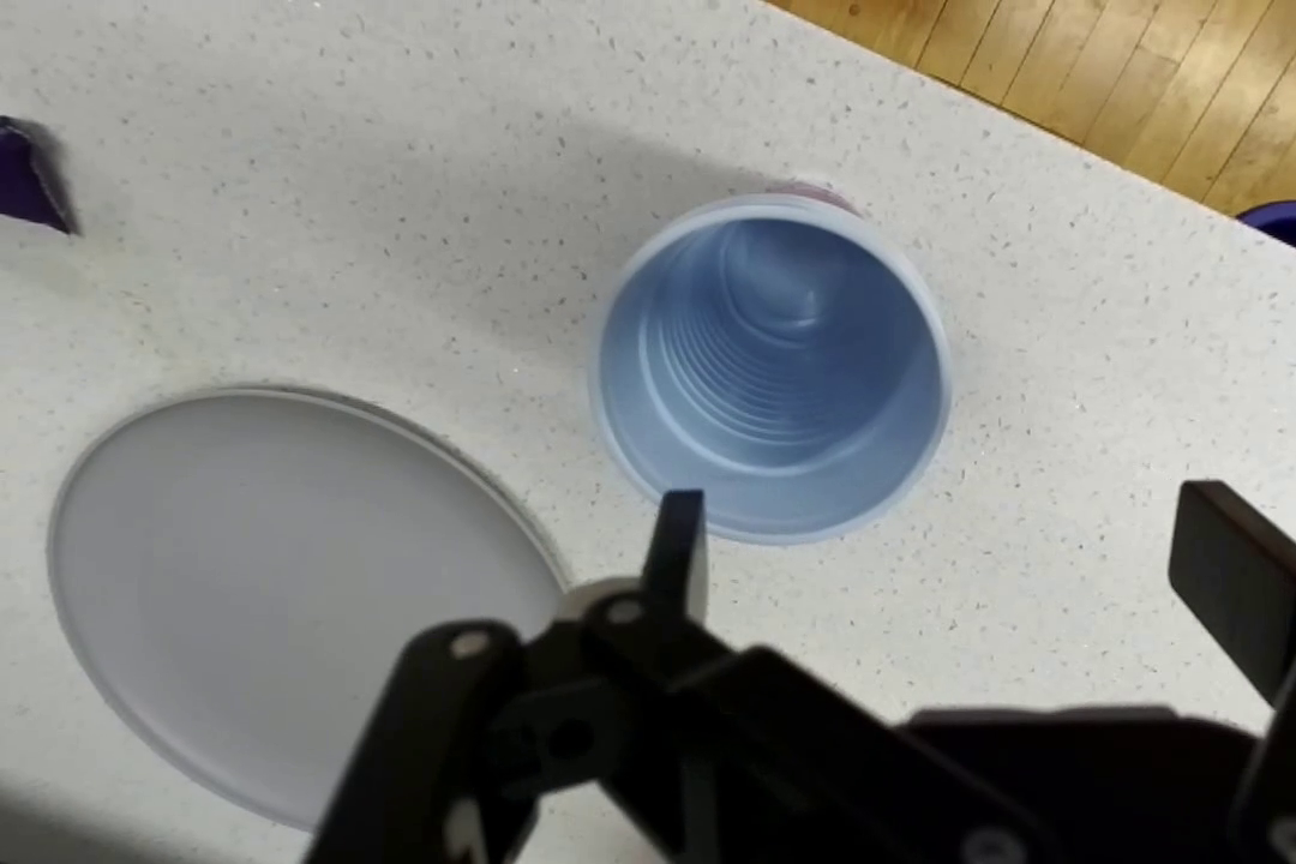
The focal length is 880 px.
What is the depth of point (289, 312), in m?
0.375
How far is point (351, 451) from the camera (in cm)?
39.3
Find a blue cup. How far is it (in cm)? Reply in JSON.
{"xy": [771, 370], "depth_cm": 31.6}
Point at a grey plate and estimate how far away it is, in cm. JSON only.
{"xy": [280, 532], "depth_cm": 41.6}
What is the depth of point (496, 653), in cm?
10.7
